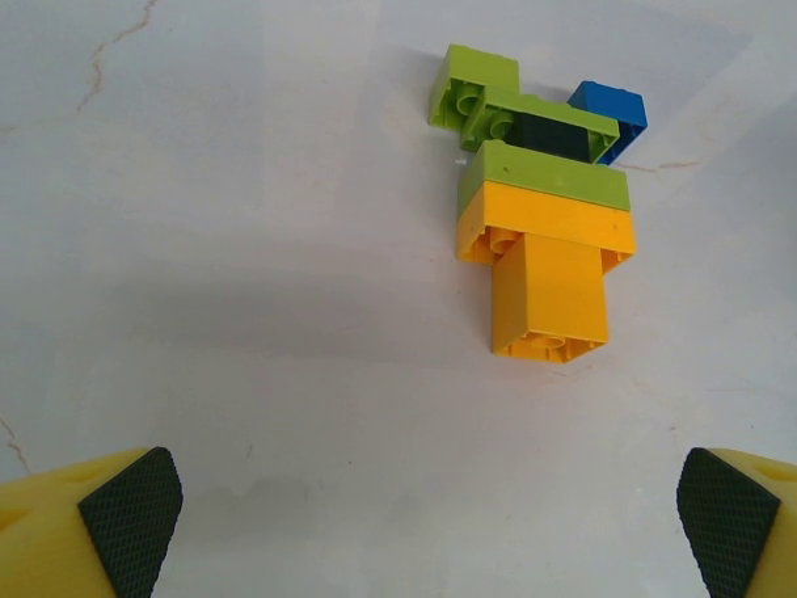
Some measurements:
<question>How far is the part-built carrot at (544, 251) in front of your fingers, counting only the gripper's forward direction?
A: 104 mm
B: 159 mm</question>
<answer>A</answer>
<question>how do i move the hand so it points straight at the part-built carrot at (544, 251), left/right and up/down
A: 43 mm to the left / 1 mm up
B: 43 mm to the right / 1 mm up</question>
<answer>B</answer>
